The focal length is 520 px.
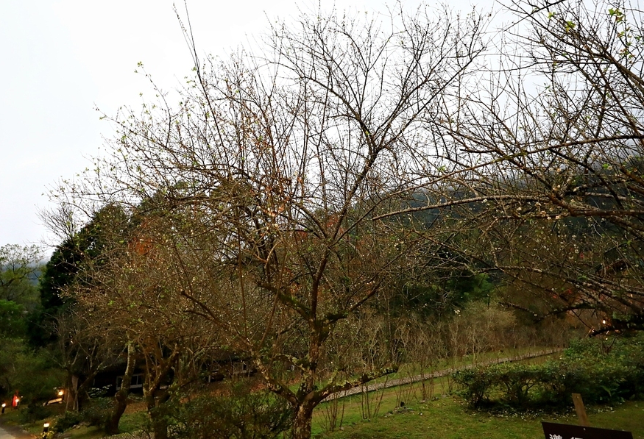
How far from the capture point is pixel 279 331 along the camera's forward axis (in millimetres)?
3819

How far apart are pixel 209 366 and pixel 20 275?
7.95 ft

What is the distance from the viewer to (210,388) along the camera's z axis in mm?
4766

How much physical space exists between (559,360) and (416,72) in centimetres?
373

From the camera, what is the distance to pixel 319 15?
4.10 m

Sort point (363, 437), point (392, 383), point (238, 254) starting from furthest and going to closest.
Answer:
1. point (392, 383)
2. point (363, 437)
3. point (238, 254)

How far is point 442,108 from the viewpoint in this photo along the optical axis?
11.3 feet

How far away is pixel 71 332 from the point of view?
6.77 m

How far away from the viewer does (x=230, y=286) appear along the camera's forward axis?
13.0ft

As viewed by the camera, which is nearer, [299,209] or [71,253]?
[299,209]

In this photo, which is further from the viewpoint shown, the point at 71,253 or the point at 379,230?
the point at 71,253

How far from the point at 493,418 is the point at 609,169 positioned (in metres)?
3.50

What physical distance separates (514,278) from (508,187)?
1090 mm

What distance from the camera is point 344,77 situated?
4.01 meters

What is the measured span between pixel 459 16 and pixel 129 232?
308 centimetres

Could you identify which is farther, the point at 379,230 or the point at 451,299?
the point at 451,299

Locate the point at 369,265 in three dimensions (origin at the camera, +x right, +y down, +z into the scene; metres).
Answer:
(0.36, 0.35, 4.02)

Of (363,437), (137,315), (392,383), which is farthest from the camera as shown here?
(392,383)

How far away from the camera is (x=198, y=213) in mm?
3465

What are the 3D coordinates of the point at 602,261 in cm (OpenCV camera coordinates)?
(171, 26, 330)

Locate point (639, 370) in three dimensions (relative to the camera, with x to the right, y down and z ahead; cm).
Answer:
(334, 160, 573)

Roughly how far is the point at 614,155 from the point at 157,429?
4165 mm

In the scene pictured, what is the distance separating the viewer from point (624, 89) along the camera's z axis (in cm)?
272
